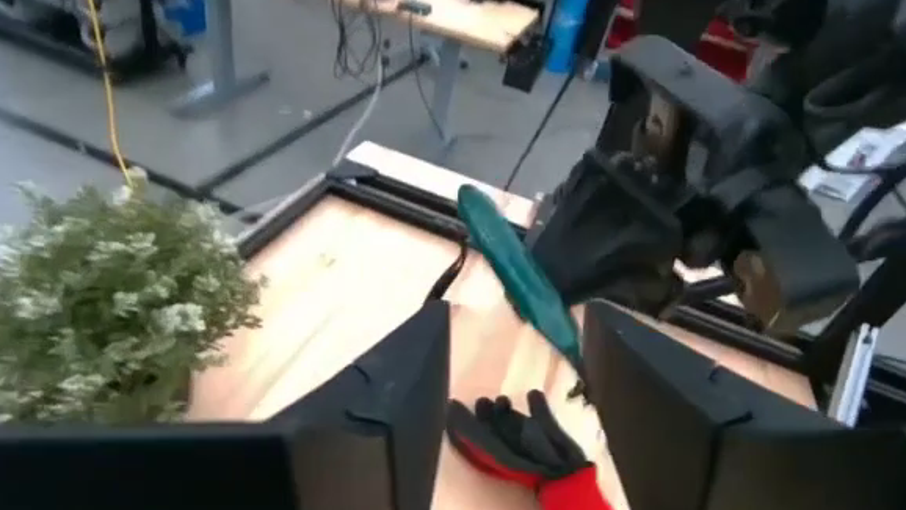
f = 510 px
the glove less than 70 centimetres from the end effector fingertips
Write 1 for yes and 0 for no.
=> 1
